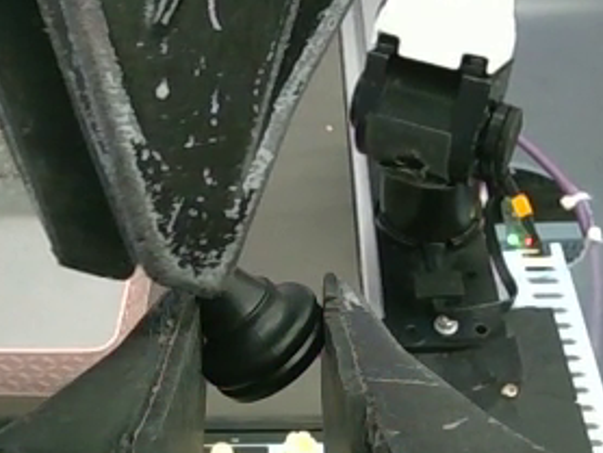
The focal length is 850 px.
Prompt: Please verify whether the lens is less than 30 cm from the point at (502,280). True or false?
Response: false

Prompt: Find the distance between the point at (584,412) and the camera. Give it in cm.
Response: 47.5 cm

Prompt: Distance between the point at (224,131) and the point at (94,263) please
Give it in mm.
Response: 32 mm

